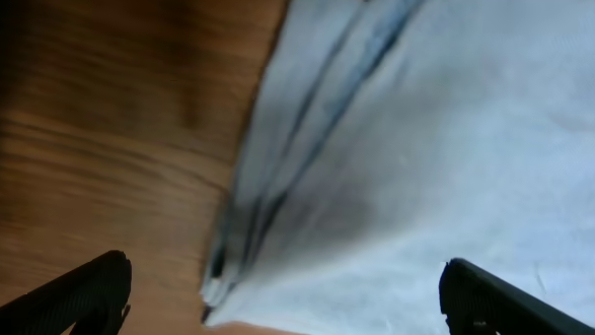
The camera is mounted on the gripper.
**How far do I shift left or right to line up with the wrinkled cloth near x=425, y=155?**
I'd say 57 mm right.

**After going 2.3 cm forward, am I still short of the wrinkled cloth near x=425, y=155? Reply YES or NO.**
YES

